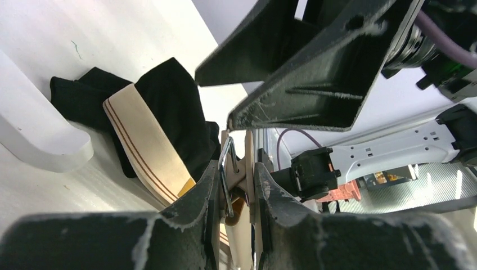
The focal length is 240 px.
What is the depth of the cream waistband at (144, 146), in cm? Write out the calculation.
Physical span ≈ 3.5 cm
Opposite edges: (128, 157), (165, 134)
Apparent span = √((165 − 128)² + (157 − 134)²) = 44 px
Depth = focal length × physical span ÷ apparent span = 240 × 3.5 ÷ 44 = 19.1 cm
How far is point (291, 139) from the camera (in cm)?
83.6
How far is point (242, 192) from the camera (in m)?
0.132
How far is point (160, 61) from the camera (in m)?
0.331
